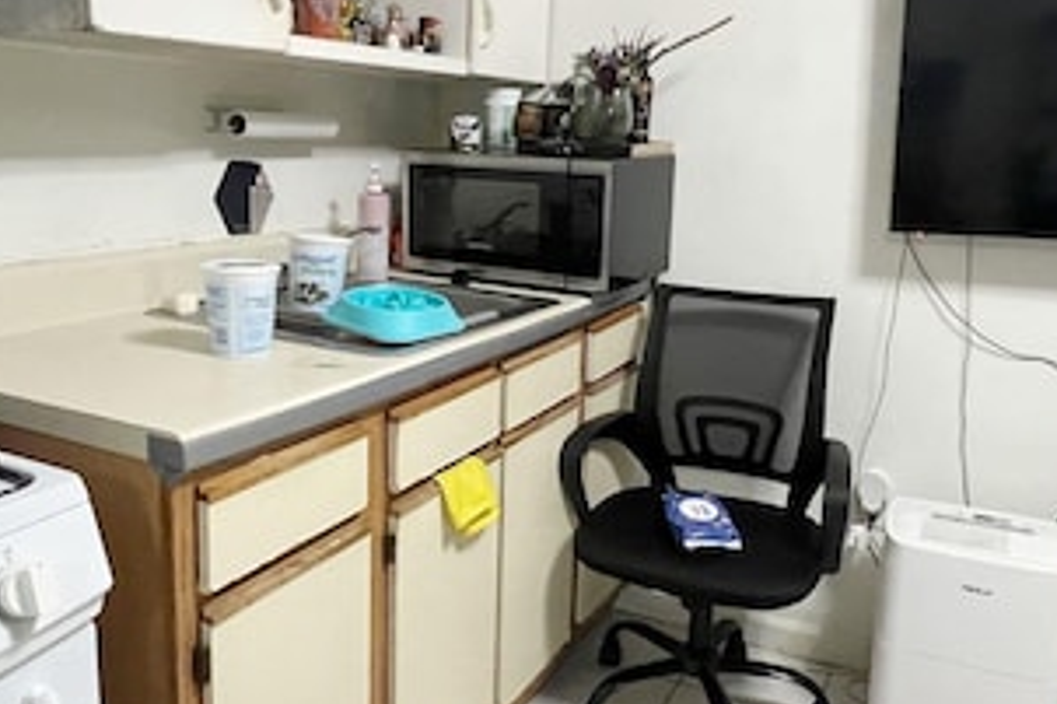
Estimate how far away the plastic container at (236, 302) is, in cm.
141.8
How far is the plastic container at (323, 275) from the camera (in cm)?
170.7
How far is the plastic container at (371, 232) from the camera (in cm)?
215.6
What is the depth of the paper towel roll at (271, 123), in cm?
204.9
